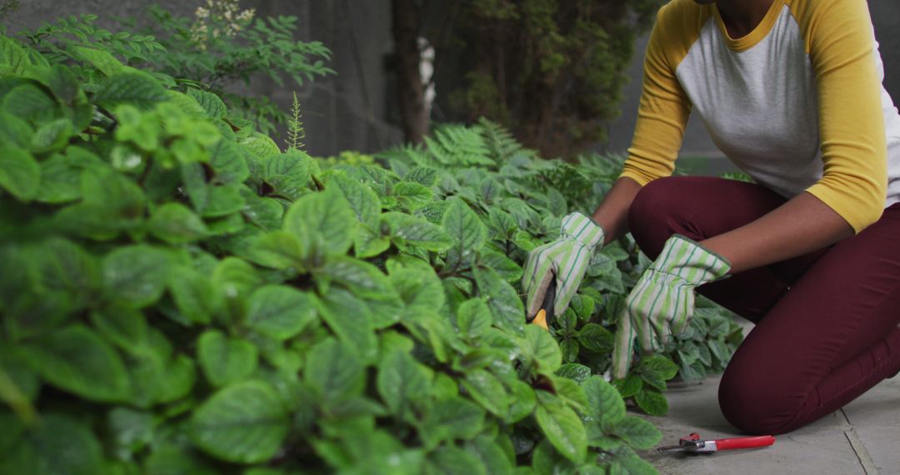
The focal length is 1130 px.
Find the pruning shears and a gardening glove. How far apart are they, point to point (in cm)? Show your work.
Pruning shears: pixel (717, 443), depth ≈ 166.2 cm
Gardening glove: pixel (664, 298), depth ≈ 167.5 cm
Difference across the image ≈ 22.5 cm
Depth difference = 167.5 − 166.2 = 1.3 cm
Total distance = √(difference across the image² + depth difference²) = √(22.5² + 1.3²) = 22.5 cm
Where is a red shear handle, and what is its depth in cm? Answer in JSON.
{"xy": [744, 442], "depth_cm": 167.9}
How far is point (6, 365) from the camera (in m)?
1.066
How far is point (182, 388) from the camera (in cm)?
114.0
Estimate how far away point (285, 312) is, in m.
1.192
